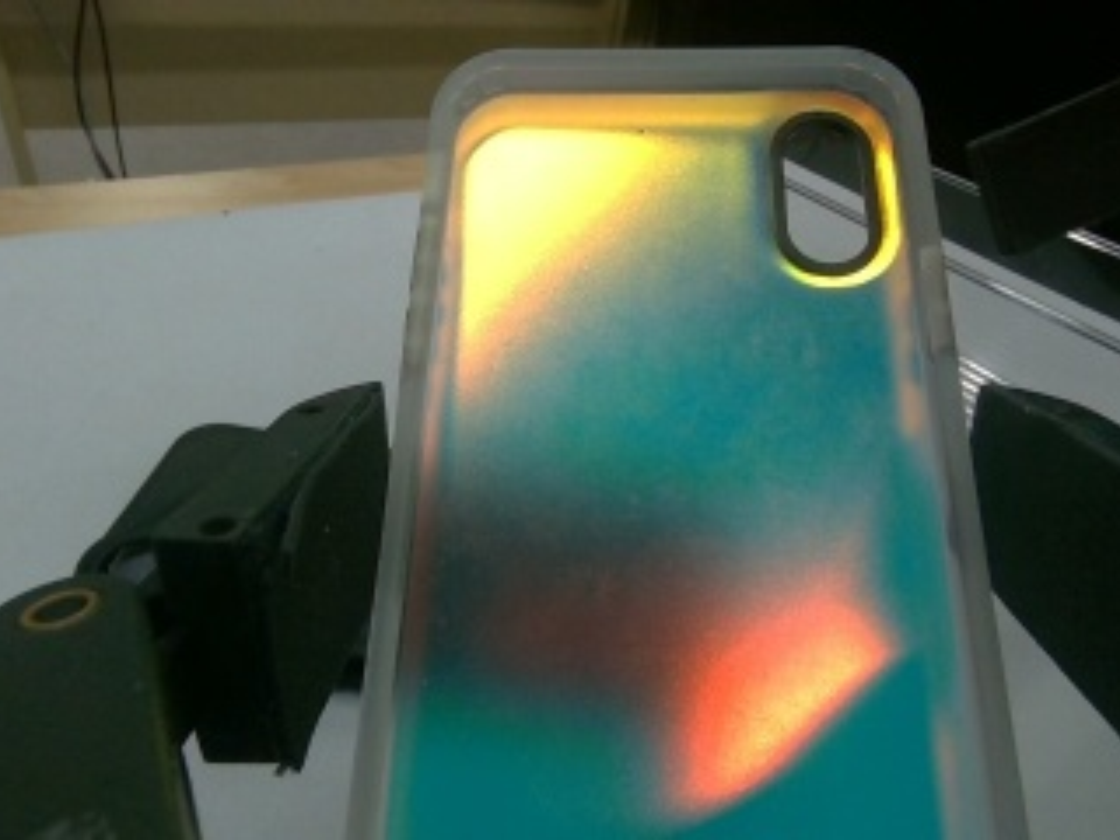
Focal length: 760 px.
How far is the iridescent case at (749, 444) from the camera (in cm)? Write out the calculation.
Physical span: about 6.5 cm
Opposite edges: (397, 444), (964, 444)
Span in pixels = 964 - 397 = 567 px
Depth = focal length * physical span / span in pixels = 760 * 6.5 / 567 = 8.7 cm
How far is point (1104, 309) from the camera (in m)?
0.32
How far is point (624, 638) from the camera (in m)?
0.08
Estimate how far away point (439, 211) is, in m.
0.10
